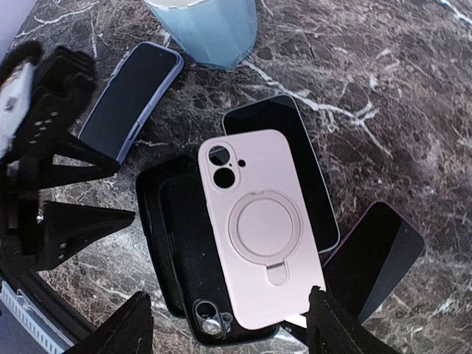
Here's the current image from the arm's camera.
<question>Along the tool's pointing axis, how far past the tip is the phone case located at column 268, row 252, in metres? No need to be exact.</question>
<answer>0.08 m</answer>
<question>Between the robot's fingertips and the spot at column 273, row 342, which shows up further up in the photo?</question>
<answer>The robot's fingertips</answer>
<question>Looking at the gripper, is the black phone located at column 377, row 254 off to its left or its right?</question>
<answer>Right</answer>
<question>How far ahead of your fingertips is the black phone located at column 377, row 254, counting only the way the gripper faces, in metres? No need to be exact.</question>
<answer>0.08 m</answer>
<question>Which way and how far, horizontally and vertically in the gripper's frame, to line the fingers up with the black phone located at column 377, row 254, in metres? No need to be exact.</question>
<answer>Right 0.13 m / down 0.05 m</answer>
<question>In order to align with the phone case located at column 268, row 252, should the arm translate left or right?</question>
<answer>Right</answer>
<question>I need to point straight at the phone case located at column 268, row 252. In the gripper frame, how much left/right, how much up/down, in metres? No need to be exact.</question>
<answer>Right 0.03 m / down 0.04 m</answer>
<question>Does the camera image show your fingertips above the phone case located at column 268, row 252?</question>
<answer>No</answer>
